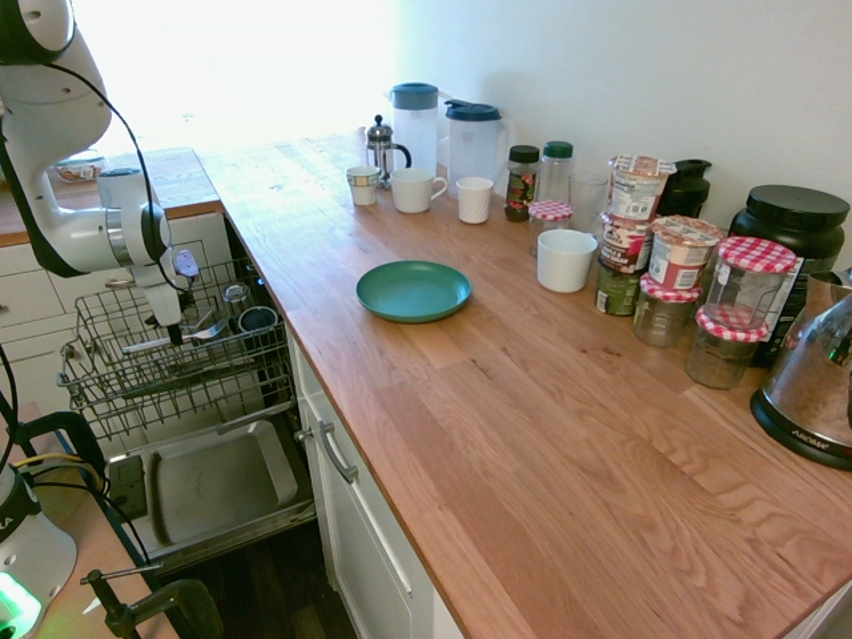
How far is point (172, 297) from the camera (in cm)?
89.6
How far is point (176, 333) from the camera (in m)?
1.023
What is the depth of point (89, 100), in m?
0.616
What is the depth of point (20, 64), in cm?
54.9
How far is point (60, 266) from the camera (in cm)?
77.3
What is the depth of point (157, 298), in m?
0.885
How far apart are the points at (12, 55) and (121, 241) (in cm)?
33.9
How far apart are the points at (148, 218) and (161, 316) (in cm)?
18.5
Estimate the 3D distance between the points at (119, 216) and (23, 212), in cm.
11.5
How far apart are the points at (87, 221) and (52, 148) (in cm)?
15.5
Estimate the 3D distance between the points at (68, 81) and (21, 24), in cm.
14.8
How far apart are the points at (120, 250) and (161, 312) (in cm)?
14.7
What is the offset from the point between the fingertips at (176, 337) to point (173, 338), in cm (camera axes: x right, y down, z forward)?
0.1, 0.2, -1.3
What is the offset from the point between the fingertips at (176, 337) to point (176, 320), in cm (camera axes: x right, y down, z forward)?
6.1, -3.5, -12.6
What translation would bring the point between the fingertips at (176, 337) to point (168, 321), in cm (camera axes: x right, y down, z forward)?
5.0, -3.3, -13.2
